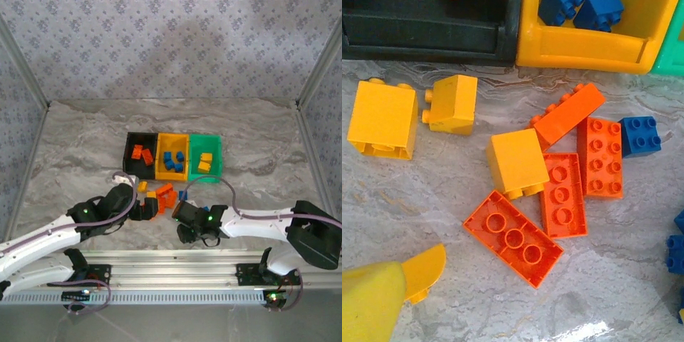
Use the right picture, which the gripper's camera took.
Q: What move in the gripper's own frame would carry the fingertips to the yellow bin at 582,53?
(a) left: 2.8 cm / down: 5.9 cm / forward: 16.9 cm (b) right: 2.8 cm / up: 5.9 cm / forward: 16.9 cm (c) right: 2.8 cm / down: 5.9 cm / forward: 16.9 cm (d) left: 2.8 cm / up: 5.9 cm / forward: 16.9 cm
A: b
